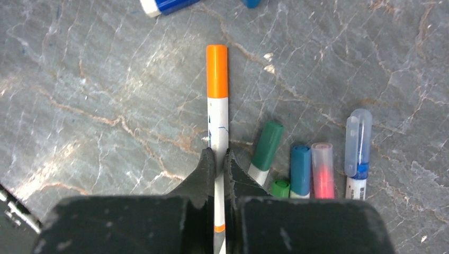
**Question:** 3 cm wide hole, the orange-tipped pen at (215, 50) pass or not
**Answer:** Yep.

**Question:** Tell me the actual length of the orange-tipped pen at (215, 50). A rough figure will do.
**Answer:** Around 3 cm.

